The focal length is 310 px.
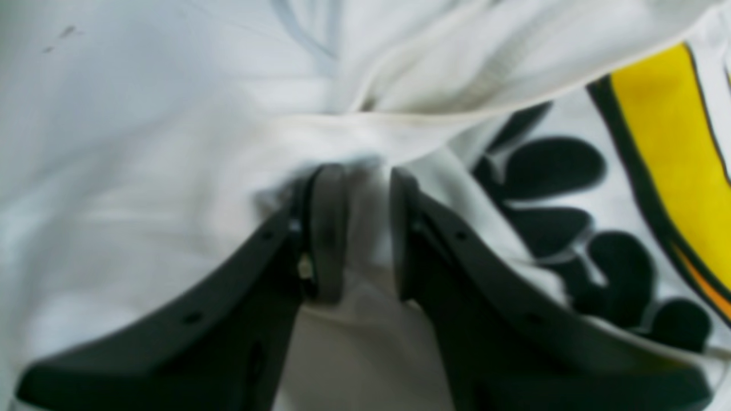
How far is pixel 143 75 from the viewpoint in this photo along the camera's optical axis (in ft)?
0.615

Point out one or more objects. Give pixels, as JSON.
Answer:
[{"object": "yellow graphic", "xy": [656, 143]}, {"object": "T-shirt", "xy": [143, 143]}]

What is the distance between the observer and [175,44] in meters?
0.189

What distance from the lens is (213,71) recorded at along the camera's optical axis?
18.4 cm

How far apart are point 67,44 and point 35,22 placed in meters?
0.032

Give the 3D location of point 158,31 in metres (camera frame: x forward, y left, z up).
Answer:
(0.191, 0.127, 0.107)

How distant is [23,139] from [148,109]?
0.080 m

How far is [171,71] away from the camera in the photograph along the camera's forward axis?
187 mm

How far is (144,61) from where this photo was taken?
0.619 feet

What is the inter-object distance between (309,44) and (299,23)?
1.5 centimetres

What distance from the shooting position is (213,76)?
183 mm

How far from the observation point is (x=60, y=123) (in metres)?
0.183

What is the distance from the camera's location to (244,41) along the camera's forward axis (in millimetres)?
187

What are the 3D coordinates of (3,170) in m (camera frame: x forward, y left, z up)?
(0.167, 0.198, 0.019)

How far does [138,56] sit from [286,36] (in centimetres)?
9.3
